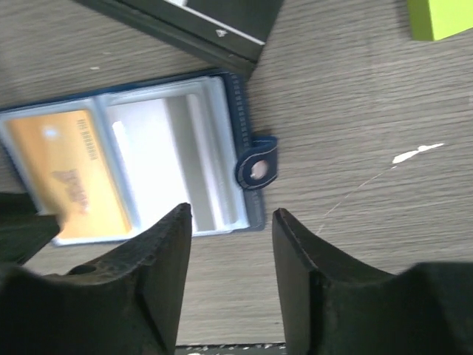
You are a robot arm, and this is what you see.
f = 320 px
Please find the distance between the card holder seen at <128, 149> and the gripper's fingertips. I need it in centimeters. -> approx. 8.0 cm
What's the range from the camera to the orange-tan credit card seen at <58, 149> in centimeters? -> approx. 19.1 cm
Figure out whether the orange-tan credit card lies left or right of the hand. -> left
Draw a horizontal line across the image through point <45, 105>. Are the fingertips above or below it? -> below
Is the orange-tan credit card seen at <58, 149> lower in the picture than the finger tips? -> no
